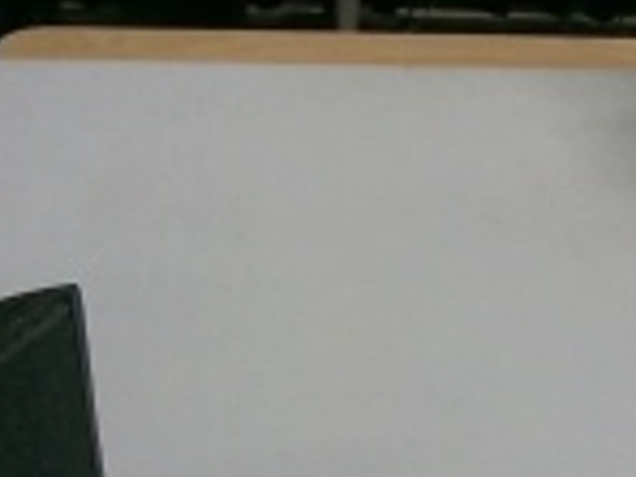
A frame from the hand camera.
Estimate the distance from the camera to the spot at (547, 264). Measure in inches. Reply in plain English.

It's 12.5 inches away.

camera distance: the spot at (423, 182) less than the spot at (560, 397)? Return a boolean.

False

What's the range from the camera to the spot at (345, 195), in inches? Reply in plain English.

That's 14.0 inches.

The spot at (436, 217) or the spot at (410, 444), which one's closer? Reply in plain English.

The spot at (410, 444), I think.

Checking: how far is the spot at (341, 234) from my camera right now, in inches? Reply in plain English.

It's roughly 13.1 inches from the lens.

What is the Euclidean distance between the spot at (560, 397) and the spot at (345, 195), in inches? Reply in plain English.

Just about 5.0 inches.

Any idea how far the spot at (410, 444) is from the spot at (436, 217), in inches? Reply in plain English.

Approximately 4.7 inches.

